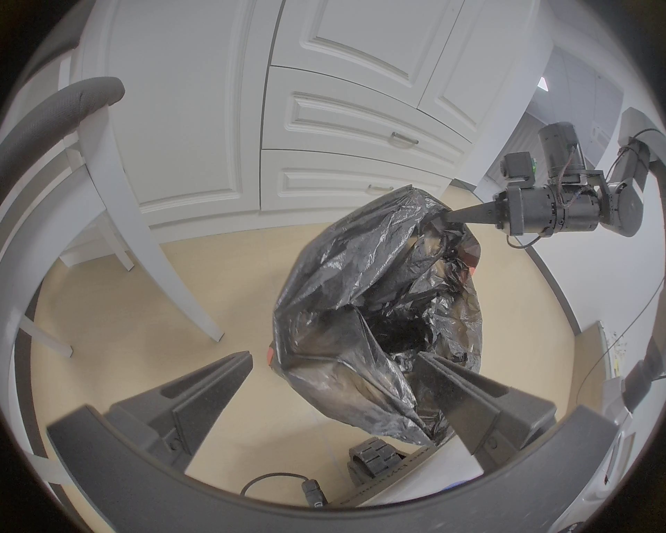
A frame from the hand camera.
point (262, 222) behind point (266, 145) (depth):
186 mm.
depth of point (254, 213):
494 mm.
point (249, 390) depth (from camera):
299 mm.
